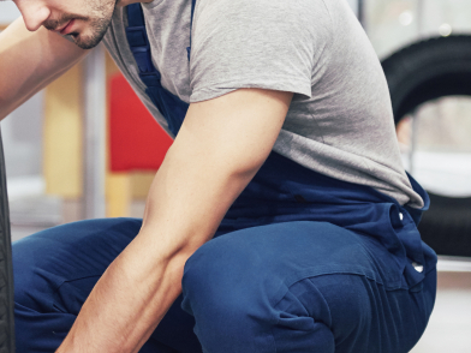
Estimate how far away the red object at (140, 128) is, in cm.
441.8
